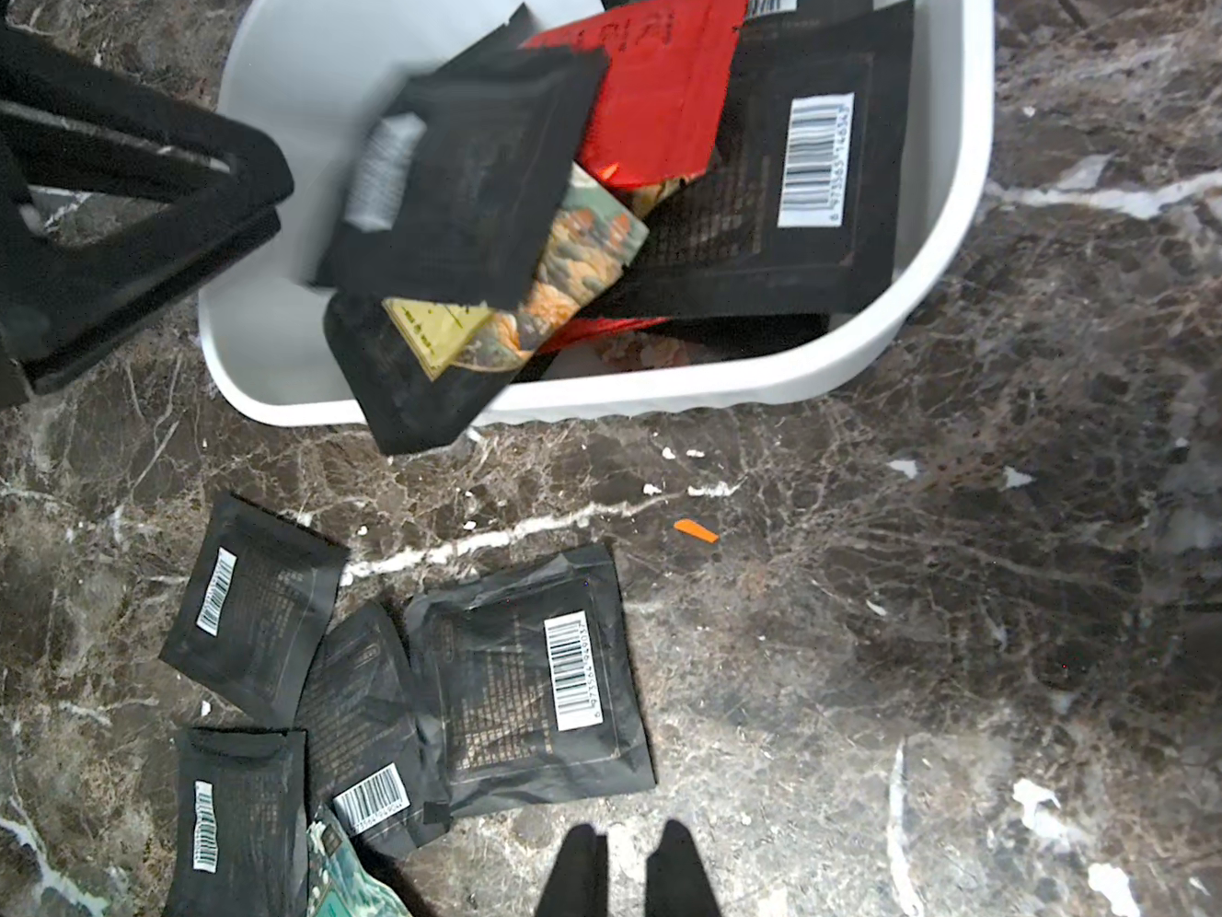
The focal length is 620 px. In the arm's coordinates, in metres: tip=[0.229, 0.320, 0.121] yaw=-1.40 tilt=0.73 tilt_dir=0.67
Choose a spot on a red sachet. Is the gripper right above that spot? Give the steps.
Red sachet: pixel (666, 40)
Going straight down, the gripper lands at: (759, 720)
Gap right in the image ≈ -0.007 m
Gap up in the image ≈ 0.173 m
Image right, in the arm's axes = (cos(yaw), sin(yaw)) = (cos(-1.40), sin(-1.40)) = (0.170, -0.985)
Image up, in the arm's axes = (-sin(yaw), cos(yaw)) = (0.985, 0.170)
Move = gap right × image right + gap up × image up = -0.007 × (0.170, -0.985) + 0.173 × (0.985, 0.170) = (0.169, 0.036) m
New position = tip + move = (0.229, 0.320) + (0.169, 0.036) = (0.398, 0.356) m
Distance to move = √(0.169² + 0.036²) = 0.173 m
Lined up (within 0.02 m)? 0.173 ≥ 0.02, so no
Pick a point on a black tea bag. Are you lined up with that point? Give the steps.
Black tea bag: pixel (255, 611)
Going straight down, the gripper lands at: (759, 720)
Gap right in the image ≈ -0.218 m
Gap up in the image ≈ 0.029 m
Image right, in the arm's axes = (cos(yaw), sin(yaw)) = (cos(-1.40), sin(-1.40)) = (0.170, -0.985)
Image up, in the arm's axes = (-sin(yaw), cos(yaw)) = (0.985, 0.170)
Move = gap right × image right + gap up × image up = -0.218 × (0.170, -0.985) + 0.029 × (0.985, 0.170) = (-0.008, 0.220) m
New position = tip + move = (0.229, 0.320) + (-0.008, 0.220) = (0.221, 0.540) m
Distance to move = √((-0.008)² + 0.220²) = 0.220 m
Lined up (within 0.02 m)? 0.220 ≥ 0.02, so no
